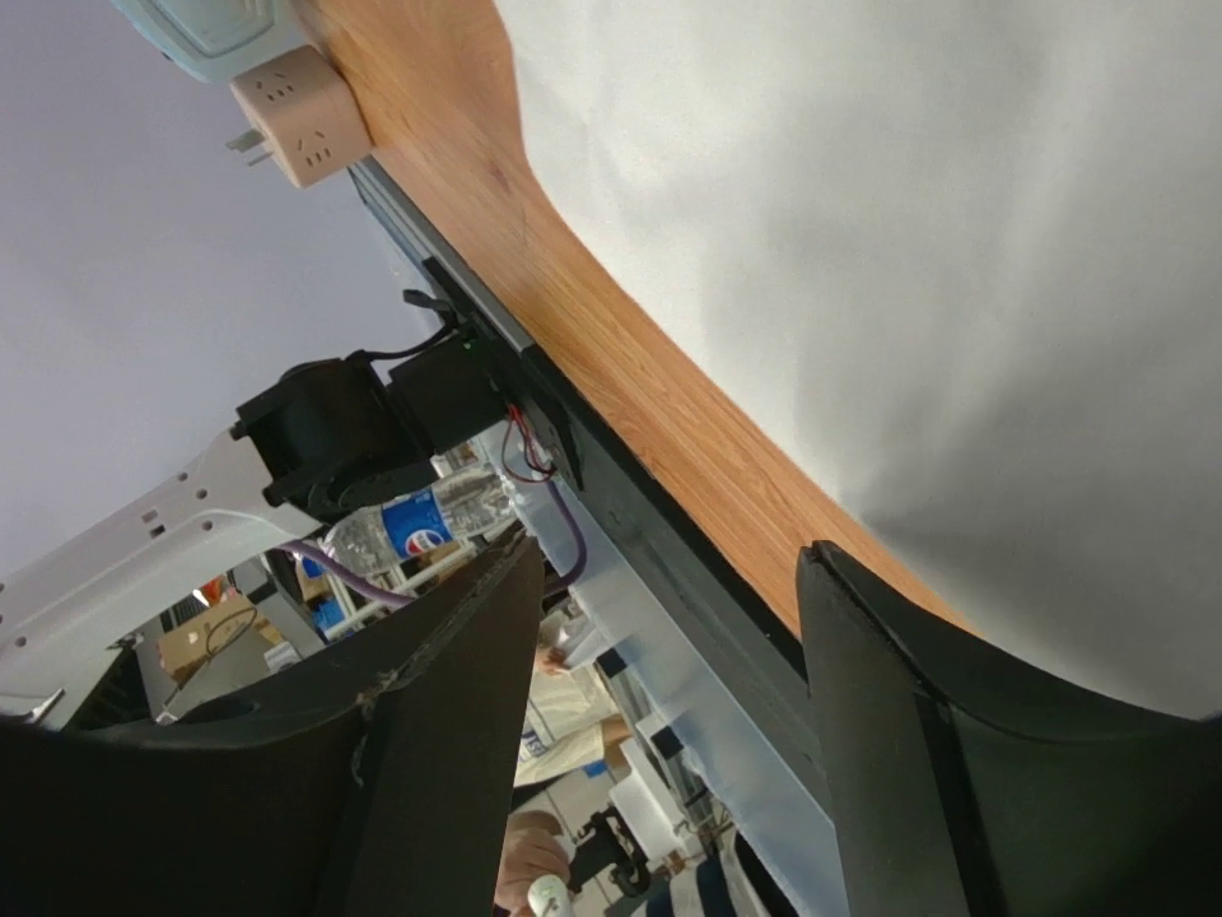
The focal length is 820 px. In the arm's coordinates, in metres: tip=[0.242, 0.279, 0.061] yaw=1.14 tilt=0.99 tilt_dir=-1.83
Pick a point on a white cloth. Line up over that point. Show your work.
White cloth: at (1060, 246)
Where the gripper would land: (890, 410)
Gap right in the picture: about 0.017 m
Gap up in the picture: about 0.059 m
Picture right, in the arm's axes = (cos(yaw), sin(yaw)) = (cos(1.14), sin(1.14)) = (0.418, 0.909)
Picture up, in the arm's axes = (-sin(yaw), cos(yaw)) = (-0.909, 0.418)
Move = gap right * picture right + gap up * picture up = 0.017 * (0.418, 0.909) + 0.059 * (-0.909, 0.418) = (-0.047, 0.040) m
Target = tip + move = (0.242, 0.279) + (-0.047, 0.040) = (0.195, 0.319) m
Length of the move = sqrt((-0.047)^2 + 0.040^2) = 0.062 m
Lined up to begin with (within 0.02 m)? 0.062 >= 0.02, so no
